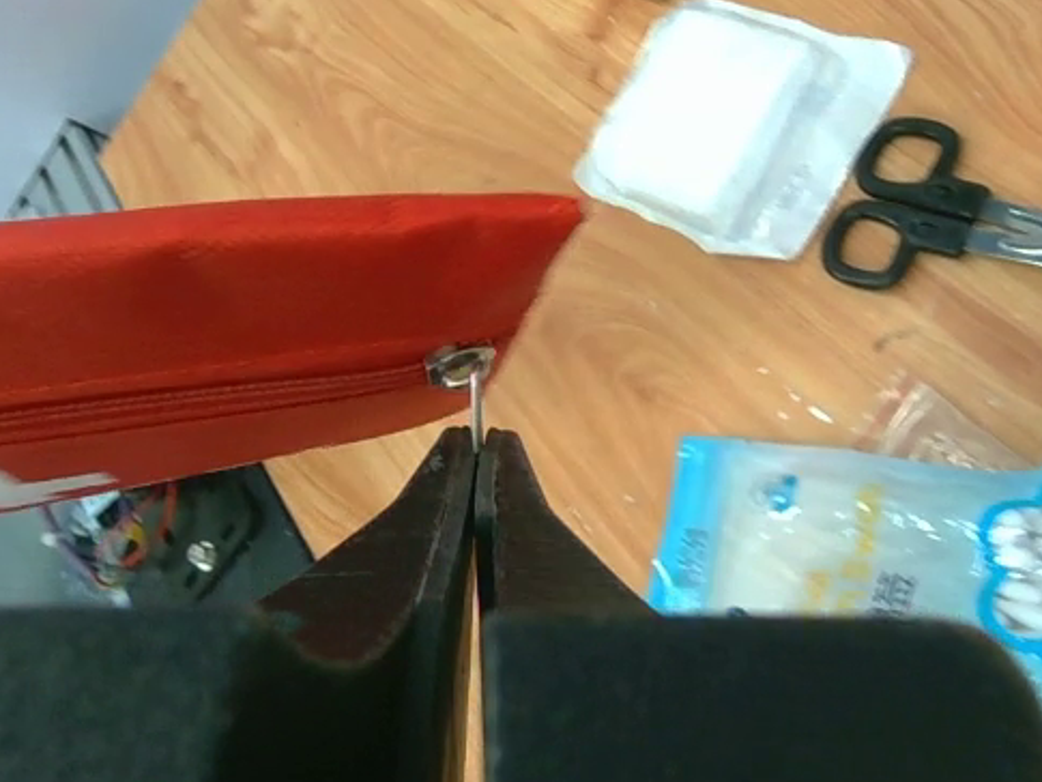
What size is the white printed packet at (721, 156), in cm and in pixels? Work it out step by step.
Actual span ≈ 9.3 cm
Edges: (681, 233), (796, 19)
Span in the image = sqrt((796 - 681)^2 + (233 - 19)^2) = 243 px
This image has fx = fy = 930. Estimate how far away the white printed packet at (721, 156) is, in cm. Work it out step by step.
Depth = focal length * actual span / span in the image = 930 * 9.3 / 243 = 35.6 cm
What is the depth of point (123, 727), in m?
0.031
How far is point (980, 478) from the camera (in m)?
0.264
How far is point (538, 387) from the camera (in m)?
0.390
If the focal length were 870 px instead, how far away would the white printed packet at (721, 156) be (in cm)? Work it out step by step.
Depth = focal length * actual span / span in the image = 870 * 9.3 / 243 = 33.3 cm
